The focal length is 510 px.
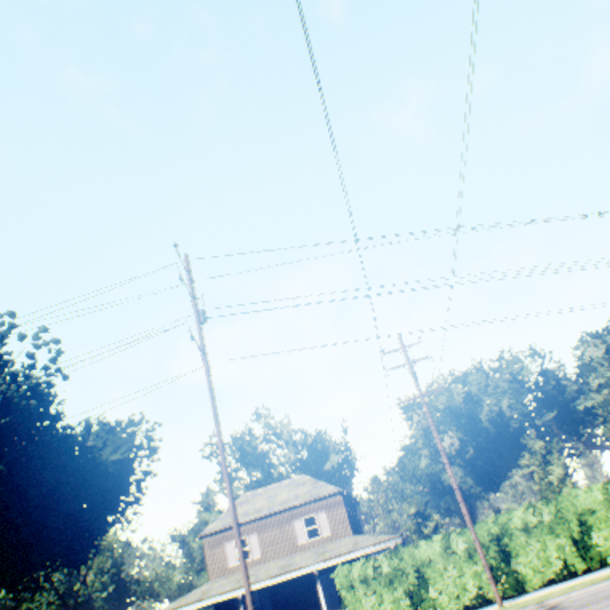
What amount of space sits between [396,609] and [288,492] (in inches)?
675

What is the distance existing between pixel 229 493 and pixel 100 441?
141 feet

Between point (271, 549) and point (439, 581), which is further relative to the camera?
point (271, 549)

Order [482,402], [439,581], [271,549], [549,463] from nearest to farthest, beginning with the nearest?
[439,581], [271,549], [549,463], [482,402]

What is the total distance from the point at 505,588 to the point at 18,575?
149ft

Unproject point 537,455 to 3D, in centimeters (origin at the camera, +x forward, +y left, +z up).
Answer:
(4399, -2069, -1356)

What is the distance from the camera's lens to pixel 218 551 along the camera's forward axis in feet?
117

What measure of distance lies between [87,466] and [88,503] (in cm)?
507

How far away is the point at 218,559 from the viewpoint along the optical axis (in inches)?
1395

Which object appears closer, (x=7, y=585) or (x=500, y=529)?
(x=500, y=529)

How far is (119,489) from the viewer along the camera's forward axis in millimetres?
51262

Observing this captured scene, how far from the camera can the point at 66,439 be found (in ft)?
169

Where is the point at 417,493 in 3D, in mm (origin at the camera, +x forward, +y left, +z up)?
(71473, -16162, -27234)

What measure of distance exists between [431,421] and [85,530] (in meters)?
44.7

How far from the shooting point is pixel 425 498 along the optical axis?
70.0m

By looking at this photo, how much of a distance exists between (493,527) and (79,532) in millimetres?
51162

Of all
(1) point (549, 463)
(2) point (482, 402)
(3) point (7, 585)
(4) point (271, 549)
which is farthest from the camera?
(2) point (482, 402)

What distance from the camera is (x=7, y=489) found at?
44932mm

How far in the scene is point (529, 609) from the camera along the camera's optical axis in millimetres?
17616

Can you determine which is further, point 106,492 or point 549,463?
point 106,492

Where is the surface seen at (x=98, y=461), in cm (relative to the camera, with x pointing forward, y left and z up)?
(5204, 2036, -1593)

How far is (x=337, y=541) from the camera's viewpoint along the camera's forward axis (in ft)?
112

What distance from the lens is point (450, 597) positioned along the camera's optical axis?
2141 centimetres
